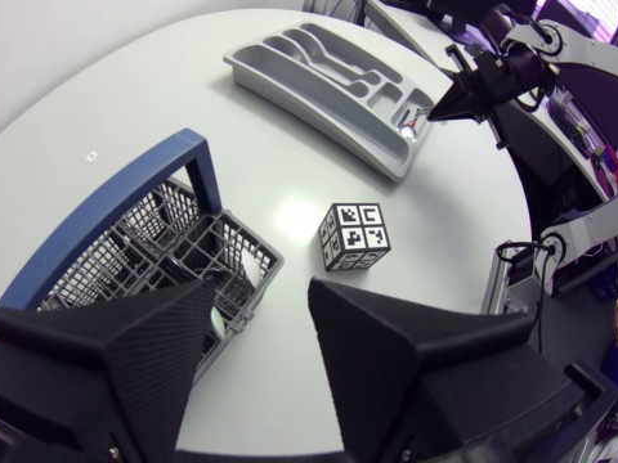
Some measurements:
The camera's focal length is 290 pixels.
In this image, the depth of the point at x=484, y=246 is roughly 17.4 in.
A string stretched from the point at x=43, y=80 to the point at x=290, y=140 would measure 21.3 in.
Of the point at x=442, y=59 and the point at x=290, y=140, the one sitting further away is the point at x=442, y=59.
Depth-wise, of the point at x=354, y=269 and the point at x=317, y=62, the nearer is the point at x=354, y=269.
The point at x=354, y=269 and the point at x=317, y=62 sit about 17.7 in from each other.
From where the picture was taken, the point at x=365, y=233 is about 12.6 in away.
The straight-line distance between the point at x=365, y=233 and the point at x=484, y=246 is 10.9 in.
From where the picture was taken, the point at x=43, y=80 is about 13.7 in away.
